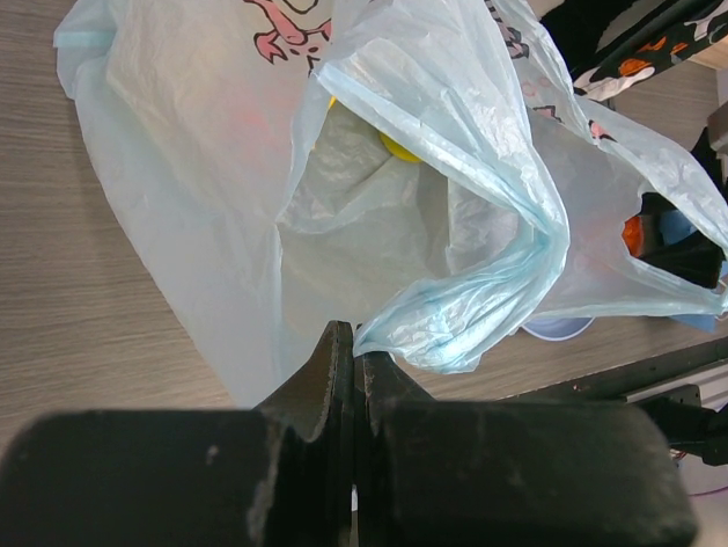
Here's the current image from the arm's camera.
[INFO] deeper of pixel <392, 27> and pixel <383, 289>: pixel <383, 289>
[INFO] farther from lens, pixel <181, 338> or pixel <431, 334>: pixel <181, 338>
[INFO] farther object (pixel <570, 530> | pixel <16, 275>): pixel <16, 275>
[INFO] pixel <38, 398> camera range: 30.6 centimeters
